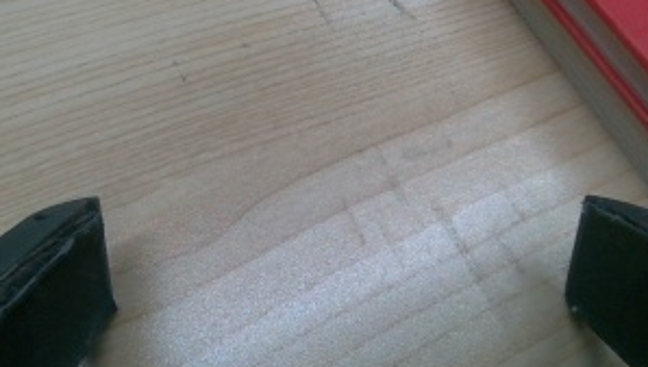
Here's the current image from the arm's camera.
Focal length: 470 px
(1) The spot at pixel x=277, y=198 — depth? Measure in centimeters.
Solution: approximately 10.7 cm
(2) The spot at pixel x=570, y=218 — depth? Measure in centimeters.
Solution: approximately 10.9 cm
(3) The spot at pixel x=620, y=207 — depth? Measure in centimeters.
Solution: approximately 8.1 cm
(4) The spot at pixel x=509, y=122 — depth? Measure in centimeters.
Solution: approximately 12.0 cm
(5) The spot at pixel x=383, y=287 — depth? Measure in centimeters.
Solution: approximately 9.9 cm
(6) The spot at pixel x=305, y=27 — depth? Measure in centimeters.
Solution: approximately 13.0 cm
